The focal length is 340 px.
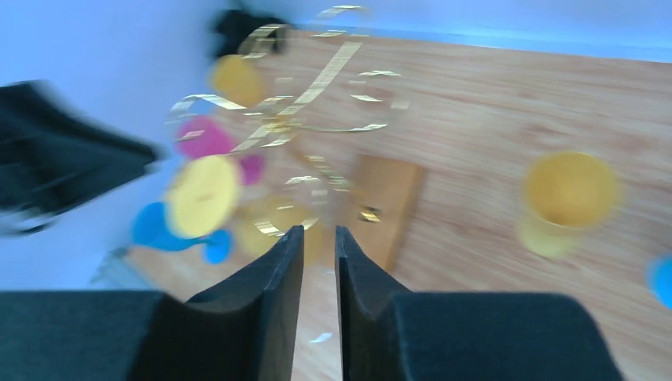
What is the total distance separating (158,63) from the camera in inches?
31.56

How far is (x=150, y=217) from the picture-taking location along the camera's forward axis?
1.963ft

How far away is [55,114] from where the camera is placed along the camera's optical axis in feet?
0.904

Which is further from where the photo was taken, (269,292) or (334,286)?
(334,286)

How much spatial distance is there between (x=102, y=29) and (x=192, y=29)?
0.204 meters

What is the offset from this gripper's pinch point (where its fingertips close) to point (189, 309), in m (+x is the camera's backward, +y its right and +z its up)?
(0.109, -0.011, 0.005)

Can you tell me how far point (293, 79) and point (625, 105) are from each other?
61.6 cm

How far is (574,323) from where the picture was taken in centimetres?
3.1

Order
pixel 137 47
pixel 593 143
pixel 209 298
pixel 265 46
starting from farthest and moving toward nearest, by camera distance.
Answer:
pixel 265 46 > pixel 137 47 > pixel 593 143 > pixel 209 298

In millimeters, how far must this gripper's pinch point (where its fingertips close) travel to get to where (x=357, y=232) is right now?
428

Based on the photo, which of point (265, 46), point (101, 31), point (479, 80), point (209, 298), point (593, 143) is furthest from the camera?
point (265, 46)

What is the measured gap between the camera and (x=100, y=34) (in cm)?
69.2

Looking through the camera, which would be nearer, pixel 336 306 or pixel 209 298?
pixel 209 298

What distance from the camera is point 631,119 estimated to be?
0.477 metres

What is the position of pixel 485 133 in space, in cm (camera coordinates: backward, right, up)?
(-55.9, 25.1, 9.0)

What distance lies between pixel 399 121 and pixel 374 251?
251 mm

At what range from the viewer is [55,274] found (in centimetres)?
76.6

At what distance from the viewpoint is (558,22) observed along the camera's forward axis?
0.551 m

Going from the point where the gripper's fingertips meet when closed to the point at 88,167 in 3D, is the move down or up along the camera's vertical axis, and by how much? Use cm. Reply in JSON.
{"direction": "up", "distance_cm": 3.6}

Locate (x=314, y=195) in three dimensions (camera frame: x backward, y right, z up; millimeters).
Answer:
(-657, -36, -14)

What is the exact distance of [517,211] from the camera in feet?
1.631

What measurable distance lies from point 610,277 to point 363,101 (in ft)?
1.586

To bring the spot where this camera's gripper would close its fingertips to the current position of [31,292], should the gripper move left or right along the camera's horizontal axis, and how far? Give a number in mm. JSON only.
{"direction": "left", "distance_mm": 25}

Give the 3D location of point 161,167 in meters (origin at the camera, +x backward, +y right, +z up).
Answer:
(-0.903, -0.457, 0.057)

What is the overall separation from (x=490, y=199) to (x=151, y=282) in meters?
0.716

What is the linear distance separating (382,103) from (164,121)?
0.558 metres

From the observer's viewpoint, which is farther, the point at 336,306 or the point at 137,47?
the point at 137,47
